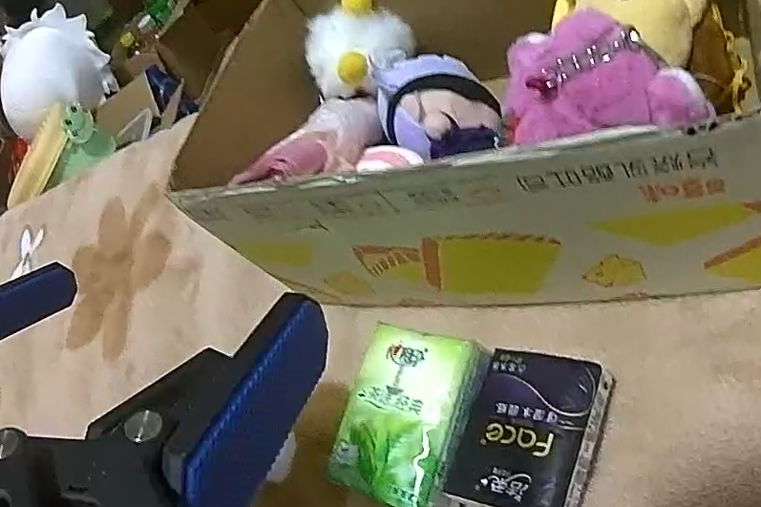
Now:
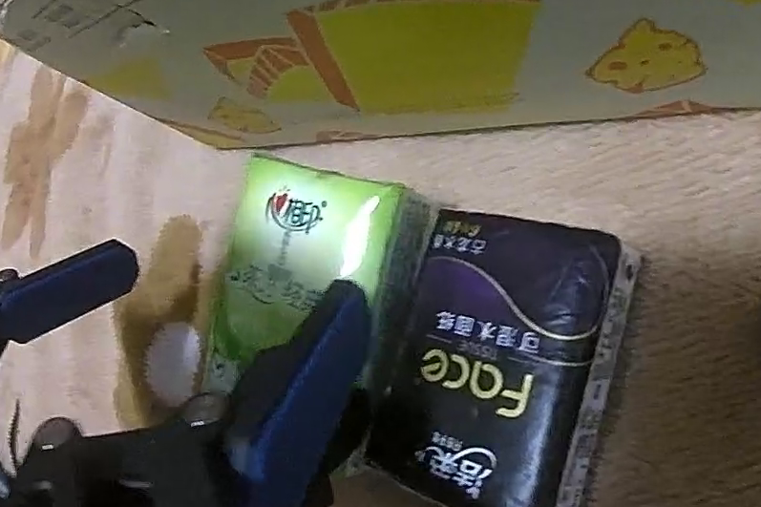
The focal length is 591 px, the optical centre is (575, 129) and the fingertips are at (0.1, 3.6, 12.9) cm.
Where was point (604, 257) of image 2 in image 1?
[593, 374]
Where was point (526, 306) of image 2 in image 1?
[549, 398]
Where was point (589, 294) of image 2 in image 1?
[585, 393]
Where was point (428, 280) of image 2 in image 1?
[490, 386]
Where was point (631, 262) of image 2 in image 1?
[607, 380]
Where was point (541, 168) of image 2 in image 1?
[553, 327]
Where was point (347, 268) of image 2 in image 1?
[441, 380]
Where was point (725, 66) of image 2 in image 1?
[657, 274]
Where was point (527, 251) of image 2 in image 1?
[549, 371]
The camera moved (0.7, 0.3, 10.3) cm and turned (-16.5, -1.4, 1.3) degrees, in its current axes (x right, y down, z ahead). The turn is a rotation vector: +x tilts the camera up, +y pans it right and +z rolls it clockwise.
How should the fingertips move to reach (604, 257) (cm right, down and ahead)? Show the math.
In image 1: (593, 374)
Lens distortion: too large to triangulate
Depth ≈ 11.3 cm
Right of the camera = (x - centre x) * depth / focal length = (604 - 575) * 11.3 / 591 = 0.6 cm
Down from the camera = (y - centre y) * depth / focal length = (257 - 129) * 11.3 / 591 = 2.4 cm
From the fingertips = (right, down, depth) - fingertips = (0.6, 2.4, 11.3) - (0.1, 3.6, 12.9) = (0.5, -1.2, -1.6) cm
Between the fingers? maybe
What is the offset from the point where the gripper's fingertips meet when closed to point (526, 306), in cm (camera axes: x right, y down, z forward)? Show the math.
In image 1: (549, 398)
Lens distortion: too large to triangulate
Depth ≈ 11.0 cm
Right of the camera = (x - centre x) * depth / focal length = (526 - 575) * 11.0 / 591 = -0.9 cm
Down from the camera = (y - centre y) * depth / focal length = (306 - 129) * 11.0 / 591 = 3.3 cm
From the fingertips = (right, down, depth) - fingertips = (-0.9, 3.3, 11.0) - (0.1, 3.6, 12.9) = (-1.0, -0.3, -1.9) cm
Between the fingers? yes
